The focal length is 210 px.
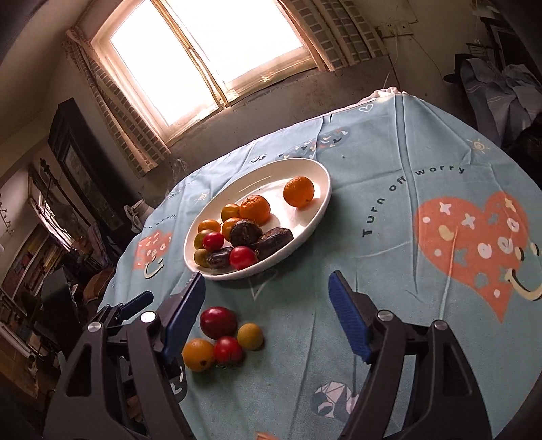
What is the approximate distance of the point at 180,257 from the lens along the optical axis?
358 mm

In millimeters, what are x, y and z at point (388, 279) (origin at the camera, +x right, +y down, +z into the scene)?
(106, 51, 158)

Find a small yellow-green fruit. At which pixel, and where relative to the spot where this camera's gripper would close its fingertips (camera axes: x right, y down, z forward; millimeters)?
(250, 335), offset (-18, 70, 43)

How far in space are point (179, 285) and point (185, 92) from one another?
1158mm

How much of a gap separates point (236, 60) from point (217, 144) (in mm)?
511

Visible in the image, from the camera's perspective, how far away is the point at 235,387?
0.495 ft

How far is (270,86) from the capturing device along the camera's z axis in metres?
0.90

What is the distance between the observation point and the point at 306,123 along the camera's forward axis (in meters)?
0.55

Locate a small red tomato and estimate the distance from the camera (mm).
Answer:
(227, 350), 168 mm

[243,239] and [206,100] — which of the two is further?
[206,100]

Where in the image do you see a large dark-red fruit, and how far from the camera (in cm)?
(218, 322), 19.4 cm

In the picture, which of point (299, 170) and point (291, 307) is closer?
point (291, 307)

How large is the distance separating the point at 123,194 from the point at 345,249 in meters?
1.77

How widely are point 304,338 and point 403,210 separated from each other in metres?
0.17

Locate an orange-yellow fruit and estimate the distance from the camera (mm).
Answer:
[198,355], 171 mm

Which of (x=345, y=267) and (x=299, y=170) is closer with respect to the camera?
(x=345, y=267)

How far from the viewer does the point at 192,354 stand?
0.561 feet

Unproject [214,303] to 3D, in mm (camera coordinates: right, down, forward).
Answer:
(-69, 106, 249)

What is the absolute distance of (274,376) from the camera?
0.15 metres

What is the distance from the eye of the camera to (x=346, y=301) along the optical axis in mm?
90

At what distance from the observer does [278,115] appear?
99.3 centimetres
